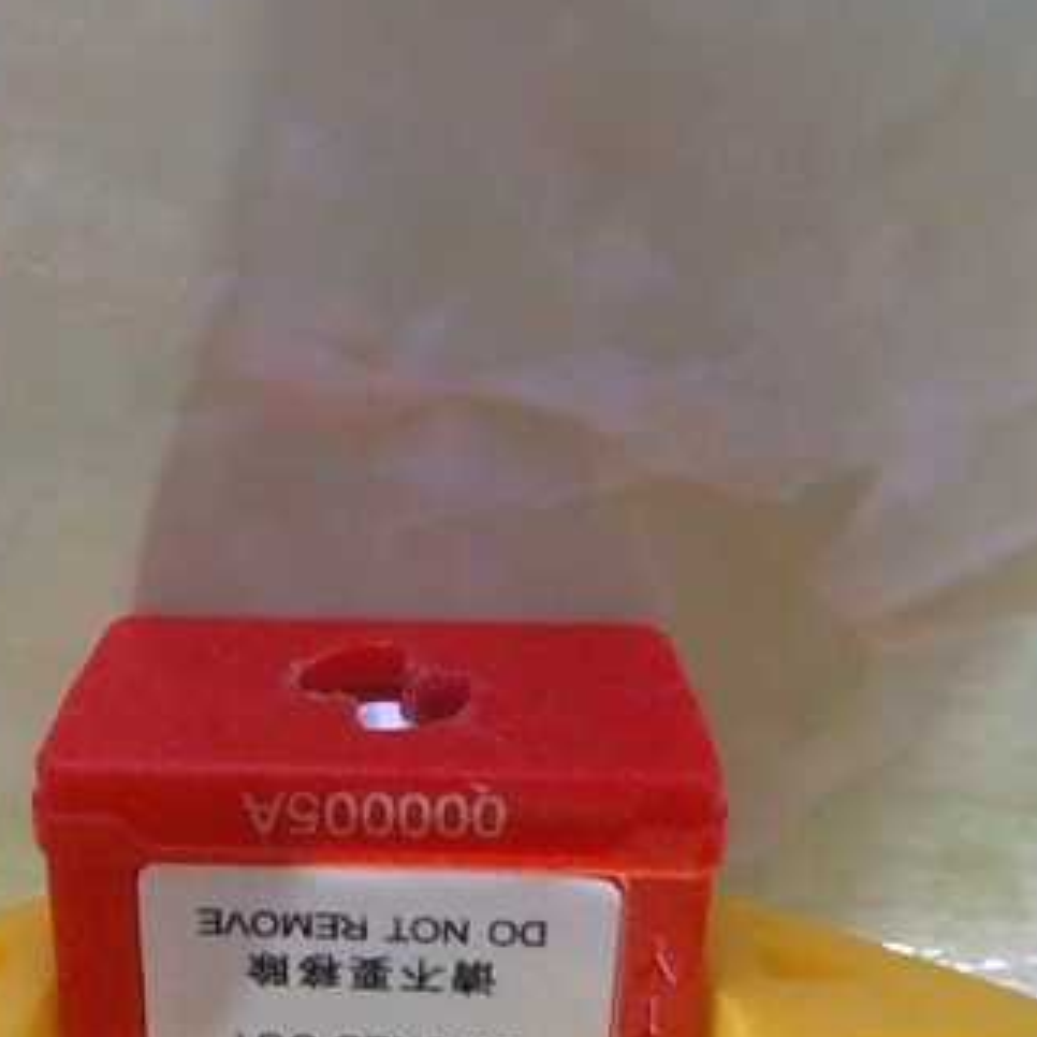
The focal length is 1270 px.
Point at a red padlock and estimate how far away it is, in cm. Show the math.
Pixel: (384, 867)
Edge pixels: (56, 937), (703, 937)
Size in the image = 703 − 56 = 647 px
True size ≈ 3.7 cm
Distance from the camera = focal length × true size ÷ size in the image = 1270 × 3.7 ÷ 647 = 7.3 cm
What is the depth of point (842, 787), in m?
0.090
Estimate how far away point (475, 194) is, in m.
0.077
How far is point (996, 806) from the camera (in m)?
0.090
